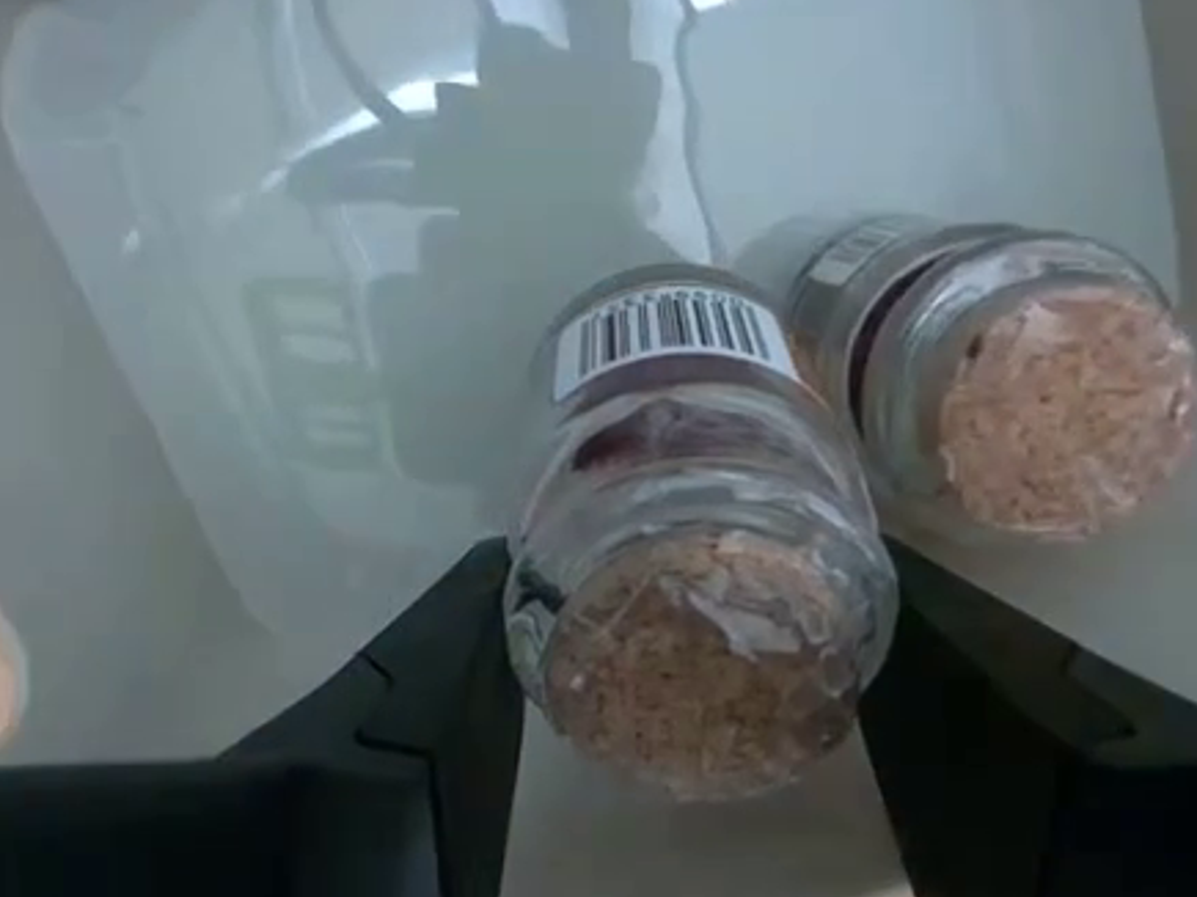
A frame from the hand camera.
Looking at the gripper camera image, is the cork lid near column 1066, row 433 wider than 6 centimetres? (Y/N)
N

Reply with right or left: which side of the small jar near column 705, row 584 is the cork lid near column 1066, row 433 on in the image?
right

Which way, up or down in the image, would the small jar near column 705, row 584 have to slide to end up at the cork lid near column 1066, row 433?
up

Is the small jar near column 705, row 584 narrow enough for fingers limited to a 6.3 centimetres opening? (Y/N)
Y

